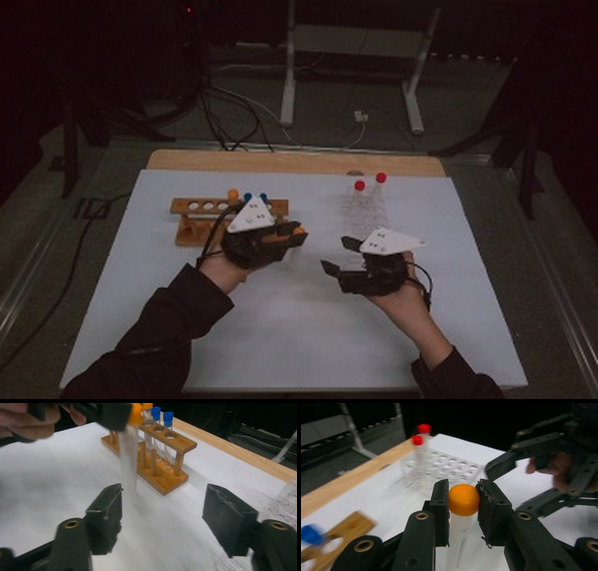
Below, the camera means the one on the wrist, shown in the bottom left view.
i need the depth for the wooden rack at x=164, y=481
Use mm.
It's about 286 mm away.
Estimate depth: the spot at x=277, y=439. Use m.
Roughly 1.688 m from the viewpoint.
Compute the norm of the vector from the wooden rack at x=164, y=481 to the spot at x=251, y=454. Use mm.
Roughly 295 mm in a straight line.
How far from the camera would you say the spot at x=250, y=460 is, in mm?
I'd say 399 mm.
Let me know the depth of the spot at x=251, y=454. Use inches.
Estimated at 16.3 in.
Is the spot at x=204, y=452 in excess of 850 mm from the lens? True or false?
false
